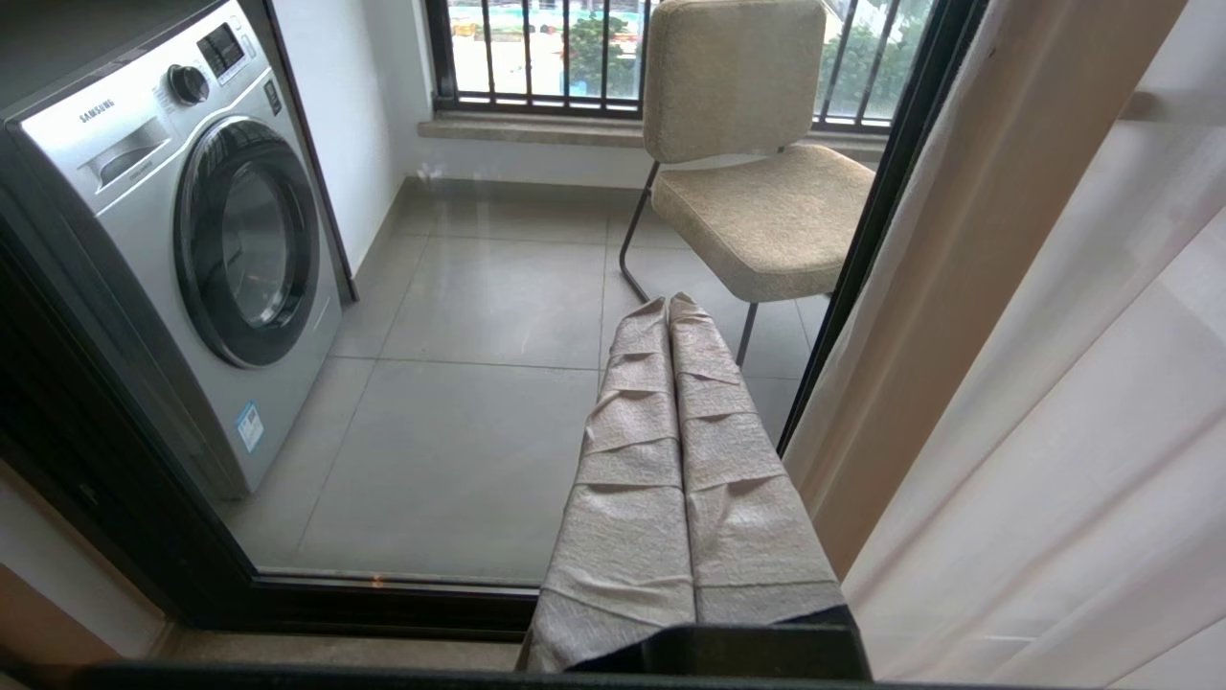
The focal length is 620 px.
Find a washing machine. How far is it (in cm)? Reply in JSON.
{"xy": [159, 137], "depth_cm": 93.2}
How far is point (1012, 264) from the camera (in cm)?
31.5
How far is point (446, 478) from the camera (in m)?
1.36
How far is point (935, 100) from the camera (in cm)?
43.2
